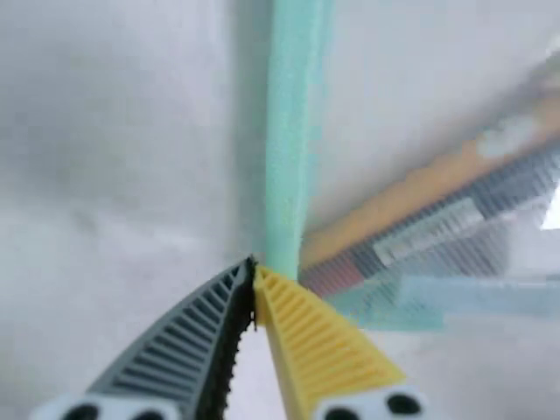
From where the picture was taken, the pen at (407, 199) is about 14cm away.
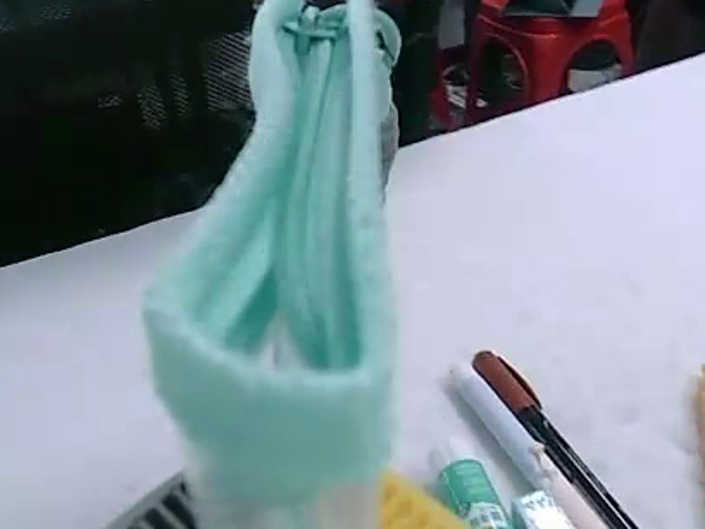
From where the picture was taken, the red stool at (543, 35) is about 152cm away.
